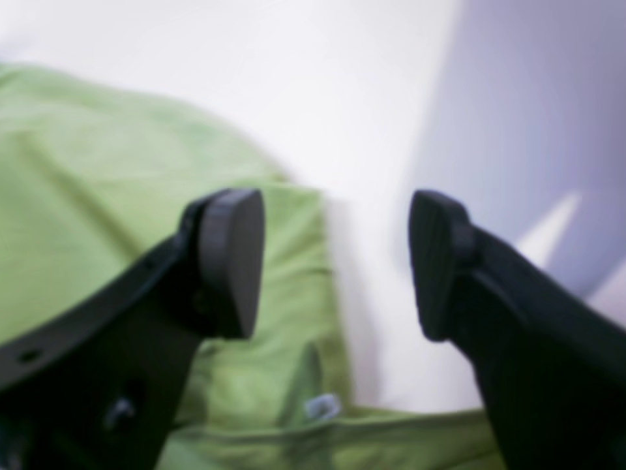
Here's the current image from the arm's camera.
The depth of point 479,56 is 10.8 in.
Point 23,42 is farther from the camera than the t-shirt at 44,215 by 2.3 in.
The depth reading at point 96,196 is 10.8 in.
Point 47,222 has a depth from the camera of 10.7 in.
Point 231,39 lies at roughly 12.1 in from the camera.
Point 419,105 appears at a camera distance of 10.6 in.
